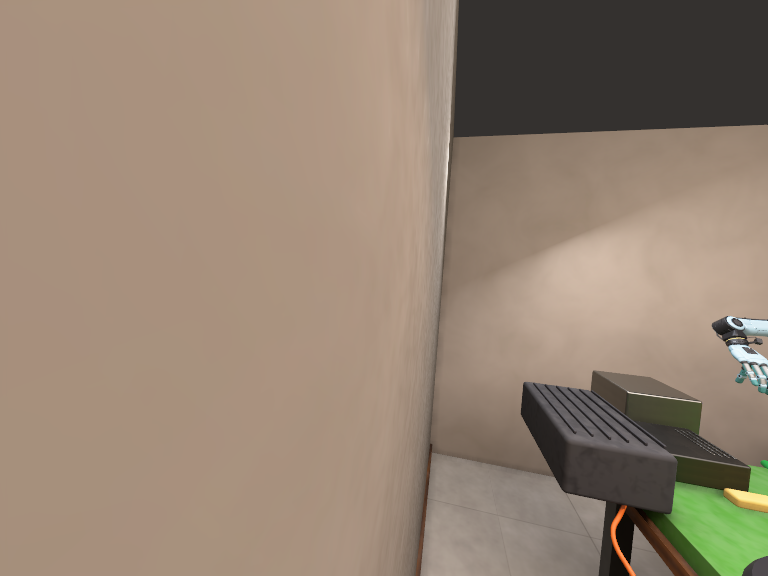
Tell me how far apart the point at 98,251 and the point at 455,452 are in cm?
268.1

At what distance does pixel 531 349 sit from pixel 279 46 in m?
2.419

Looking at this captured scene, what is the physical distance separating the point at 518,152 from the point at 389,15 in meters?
2.376

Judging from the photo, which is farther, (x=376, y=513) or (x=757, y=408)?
(x=757, y=408)

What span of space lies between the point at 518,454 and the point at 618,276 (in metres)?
1.512

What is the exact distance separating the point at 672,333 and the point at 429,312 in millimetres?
2209

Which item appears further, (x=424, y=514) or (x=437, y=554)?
(x=424, y=514)

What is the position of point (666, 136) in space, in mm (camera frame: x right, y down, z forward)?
(1920, -1030, 1915)

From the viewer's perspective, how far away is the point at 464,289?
2.231m

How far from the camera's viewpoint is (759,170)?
5.937 ft

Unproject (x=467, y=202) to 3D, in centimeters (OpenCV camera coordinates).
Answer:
(65.5, -67.1, 221.0)

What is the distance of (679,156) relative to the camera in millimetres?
1901

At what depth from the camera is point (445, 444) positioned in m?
2.293

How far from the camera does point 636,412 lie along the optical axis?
49.30 inches

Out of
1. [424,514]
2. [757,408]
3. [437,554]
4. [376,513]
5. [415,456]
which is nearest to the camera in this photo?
[376,513]

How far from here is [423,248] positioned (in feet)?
1.486

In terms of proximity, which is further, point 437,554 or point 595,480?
point 437,554

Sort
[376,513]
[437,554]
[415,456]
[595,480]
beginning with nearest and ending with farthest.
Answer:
[376,513], [415,456], [595,480], [437,554]

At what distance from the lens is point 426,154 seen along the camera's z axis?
15.40 inches

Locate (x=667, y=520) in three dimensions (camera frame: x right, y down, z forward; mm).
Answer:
(842, 690, 836)

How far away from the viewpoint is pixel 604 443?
888 millimetres

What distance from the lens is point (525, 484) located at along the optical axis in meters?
2.021

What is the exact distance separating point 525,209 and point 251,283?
94.63 inches
